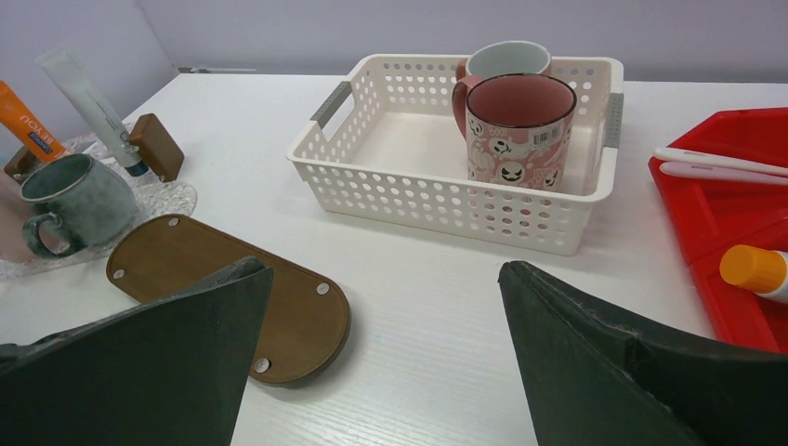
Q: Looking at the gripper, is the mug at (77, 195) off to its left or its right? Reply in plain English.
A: To bring the tool in line with the mug at (77, 195), nudge it left.
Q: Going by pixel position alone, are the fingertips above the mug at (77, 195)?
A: No.
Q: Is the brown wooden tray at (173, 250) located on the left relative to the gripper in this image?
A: Yes.
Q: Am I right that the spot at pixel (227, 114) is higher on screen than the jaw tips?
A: Yes.
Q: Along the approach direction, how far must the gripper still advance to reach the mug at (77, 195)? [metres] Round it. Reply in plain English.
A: The gripper's remaining advance to be level with the mug at (77, 195) is 0.22 metres.
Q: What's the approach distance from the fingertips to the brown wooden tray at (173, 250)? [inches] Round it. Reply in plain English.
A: Measured along the approach axis, the fingertips are short of the brown wooden tray at (173, 250) by 7 inches.
